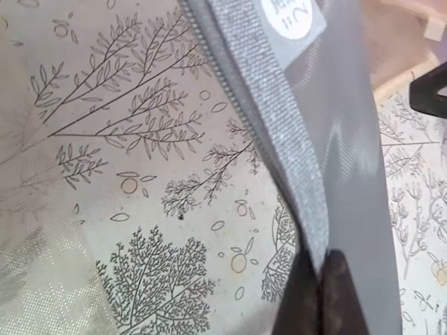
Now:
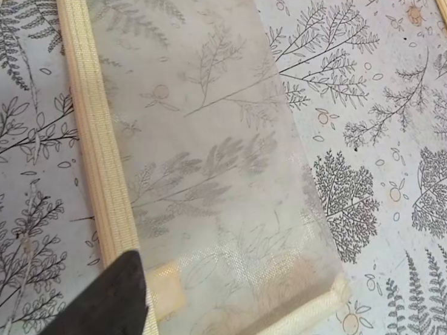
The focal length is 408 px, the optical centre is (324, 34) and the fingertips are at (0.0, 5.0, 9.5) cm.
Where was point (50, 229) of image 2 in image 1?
out of view
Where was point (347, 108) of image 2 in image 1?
[169, 161]
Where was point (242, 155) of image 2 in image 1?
out of view
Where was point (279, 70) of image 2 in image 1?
[54, 130]
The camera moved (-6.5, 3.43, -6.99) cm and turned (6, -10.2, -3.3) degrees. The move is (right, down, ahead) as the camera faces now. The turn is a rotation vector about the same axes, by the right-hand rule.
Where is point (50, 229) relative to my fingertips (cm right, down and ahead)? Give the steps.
Match in image 1: out of view, so can't triangulate
Estimated depth ≈ 18.6 cm
Right of the camera ≈ -12.5 cm
Down from the camera ≈ 8.3 cm
From the fingertips = (right, down, depth) − fingertips = (-12.5, 8.3, 18.6) − (0.0, 5.0, 9.5) = (-12.5, 3.3, 9.1) cm
If I closed now, would that point be between the fingertips? no
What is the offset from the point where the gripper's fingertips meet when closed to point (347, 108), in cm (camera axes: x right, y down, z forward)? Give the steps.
Match in image 1: (169, 161)
Lens distortion: small
Corrected for the turn = (169, 161) rotated by (-6, 10.2, 3.3) degrees = (236, 195)
Shift in x = 236 − 347 = -111 px
Pixels from centre = 236 − 324 = -88 px
Depth = (focal length × move right − pixels from centre × move ahead) / shift = (408 × (-6.5) − (-88) × (-6.99)) / (-111) = (-2652 − 615.12) / (-111) = -3267.12 / (-111) = 29.4 cm
Right of the camera ≈ 1.6 cm
Down from the camera ≈ 5.0 cm
From the fingertips = (right, down, depth) − fingertips = (1.6, 5.0, 29.4) − (0.0, 5.0, 9.5) = (1.6, 0.0, 19.9) cm
If I closed now, would that point be between the fingertips? no
